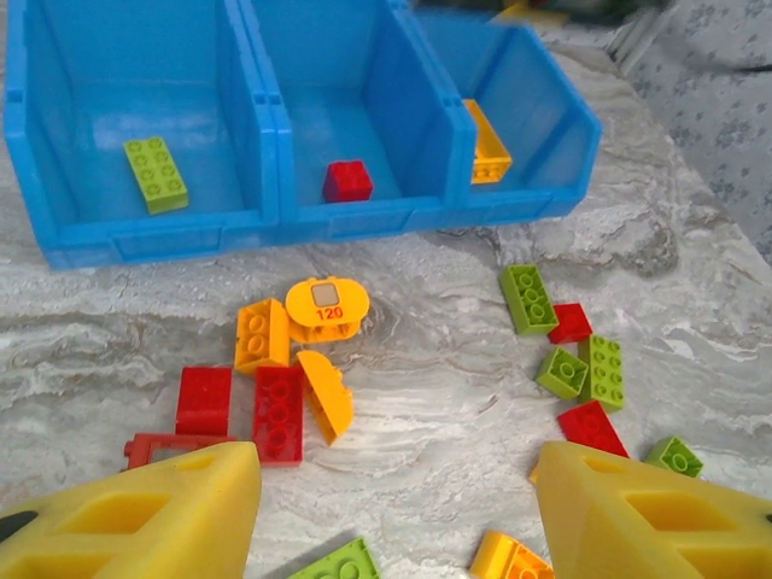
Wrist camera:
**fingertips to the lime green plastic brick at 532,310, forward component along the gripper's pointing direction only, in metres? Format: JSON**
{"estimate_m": 0.311}

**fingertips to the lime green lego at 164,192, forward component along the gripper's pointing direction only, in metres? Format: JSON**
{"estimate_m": 0.300}

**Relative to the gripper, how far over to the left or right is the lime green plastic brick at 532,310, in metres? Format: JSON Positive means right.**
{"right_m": 0.122}

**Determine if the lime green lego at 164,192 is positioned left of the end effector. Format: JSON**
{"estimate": true}

